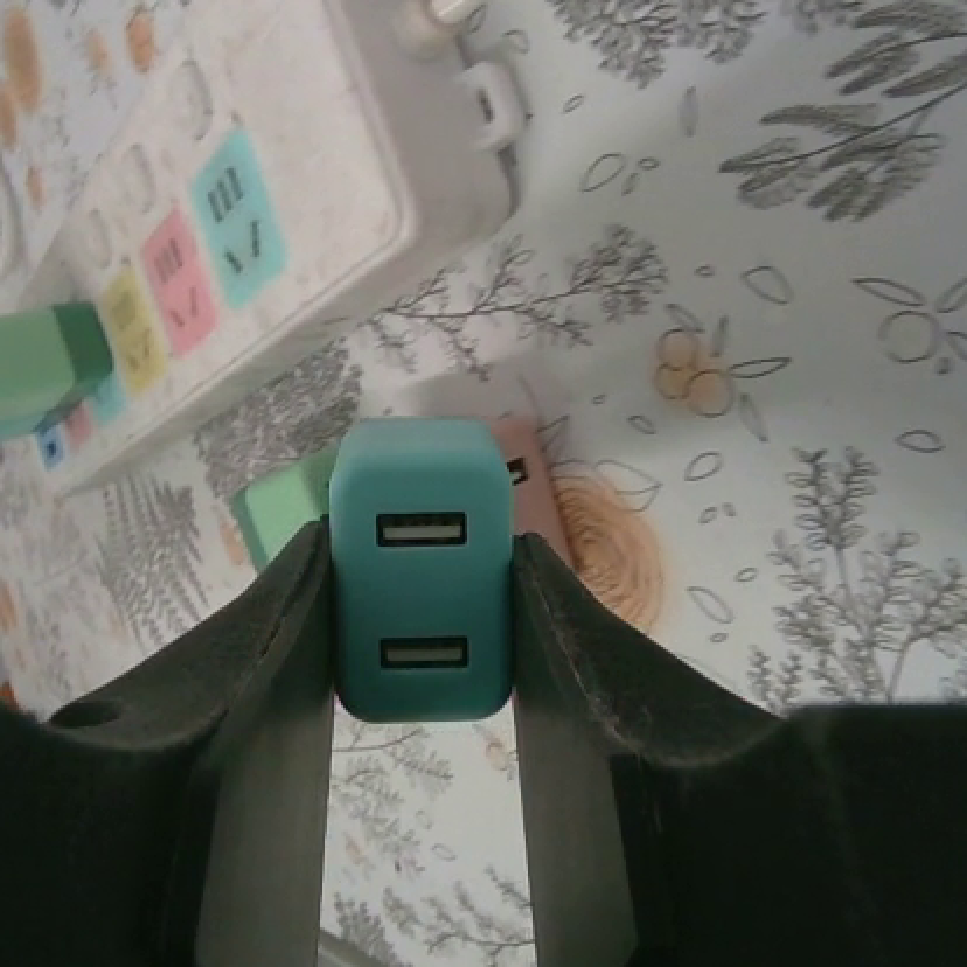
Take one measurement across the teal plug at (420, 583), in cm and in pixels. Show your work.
True size ≈ 4.4 cm
Opposite edges: (420, 419), (420, 720)
Size in the image = 720 - 419 = 301 px
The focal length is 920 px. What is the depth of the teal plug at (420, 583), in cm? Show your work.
Depth = focal length × true size / size in the image = 920 × 4.4 / 301 = 13.4 cm
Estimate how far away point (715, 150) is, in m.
0.151
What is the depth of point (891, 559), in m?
0.146
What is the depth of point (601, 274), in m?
0.176
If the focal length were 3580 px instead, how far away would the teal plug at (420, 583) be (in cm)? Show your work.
Depth = focal length × true size / size in the image = 3580 × 4.4 / 301 = 52.3 cm
